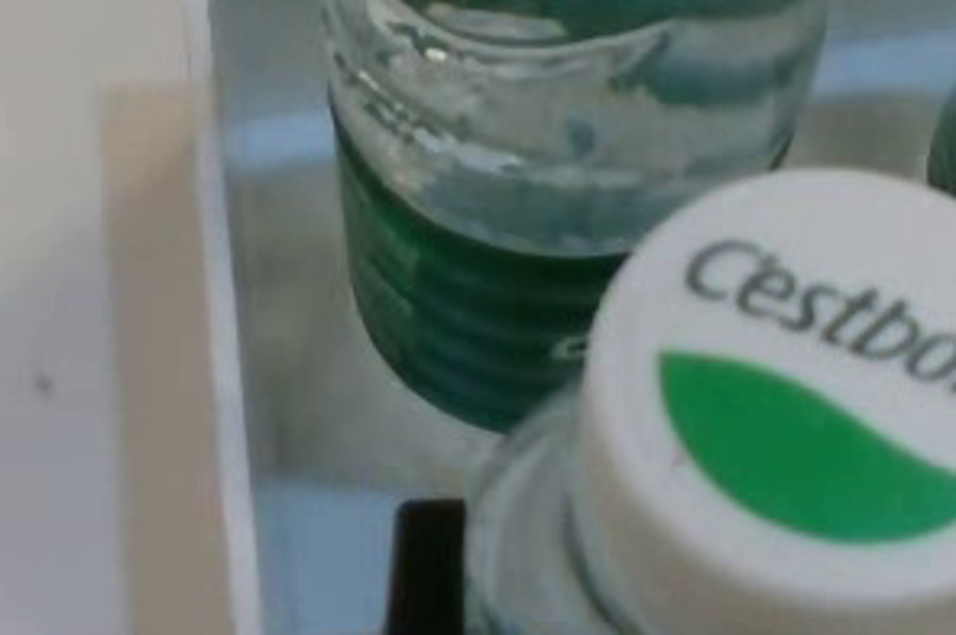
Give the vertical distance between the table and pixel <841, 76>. It's 0.0 cm up.
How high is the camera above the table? It's 30.3 cm up.
